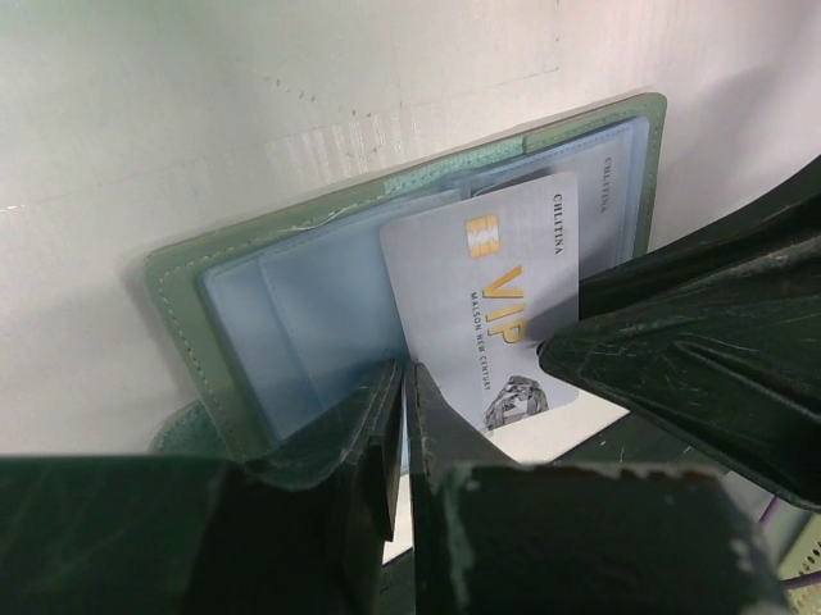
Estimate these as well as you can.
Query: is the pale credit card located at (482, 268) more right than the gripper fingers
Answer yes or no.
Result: yes
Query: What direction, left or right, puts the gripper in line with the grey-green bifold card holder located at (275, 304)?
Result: Left, that's it.
